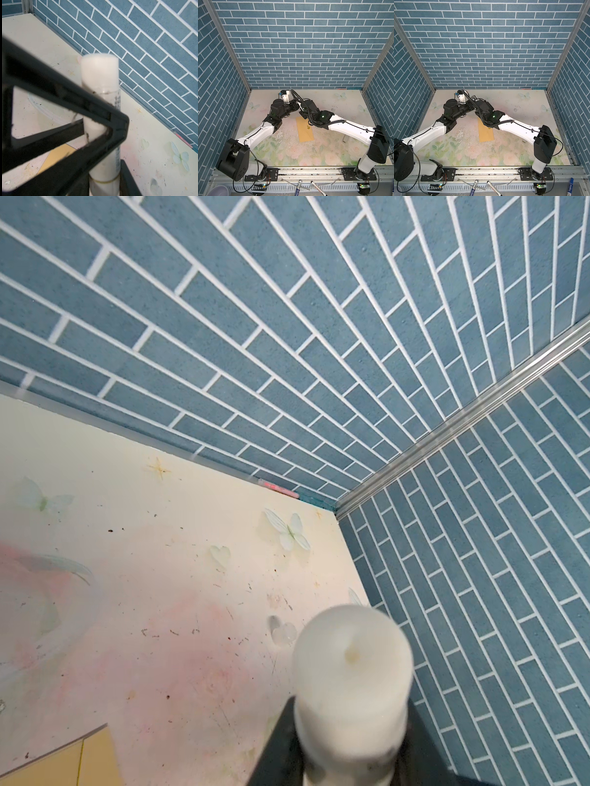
<question>Let me check the distance from the point at (362,219) to the white glue stick at (352,666).
A: 305.7 centimeters B: 44.6 centimeters C: 84.7 centimeters D: 160.9 centimeters</question>
<answer>B: 44.6 centimeters</answer>
<question>Distance of the point at (376,256) relative to the point at (515,256)?
A: 13.2 centimeters B: 22.5 centimeters</question>
<answer>B: 22.5 centimeters</answer>
<question>in the picture how much farther away the point at (411,543) is than the point at (515,256)
A: 44.2 centimeters B: 29.6 centimeters</question>
<answer>B: 29.6 centimeters</answer>
<question>What is the distance between the camera and the white glue stick at (352,666)?
A: 6.0 centimeters B: 3.0 centimeters</question>
<answer>A: 6.0 centimeters</answer>
<question>how far away is the point at (9,535) from the camera in this shot
A: 32.3 centimeters B: 69.7 centimeters C: 150.0 centimeters</question>
<answer>A: 32.3 centimeters</answer>
